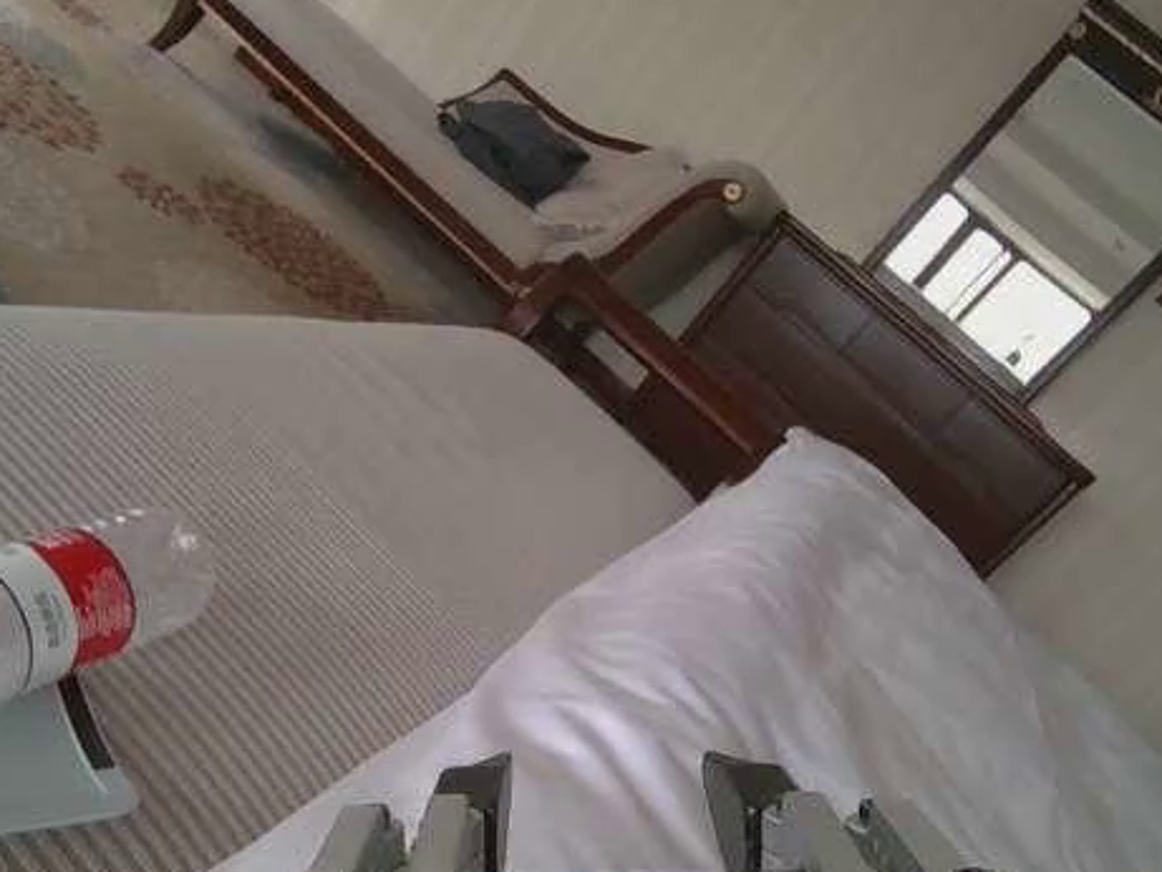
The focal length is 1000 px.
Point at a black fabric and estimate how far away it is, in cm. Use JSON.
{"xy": [500, 137], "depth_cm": 298.1}
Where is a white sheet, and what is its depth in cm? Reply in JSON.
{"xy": [883, 674], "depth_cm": 76.2}
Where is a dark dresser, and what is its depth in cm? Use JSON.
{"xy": [802, 333], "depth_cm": 290.4}
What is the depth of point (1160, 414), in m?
3.06
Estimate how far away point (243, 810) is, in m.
0.47
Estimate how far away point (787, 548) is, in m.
0.88
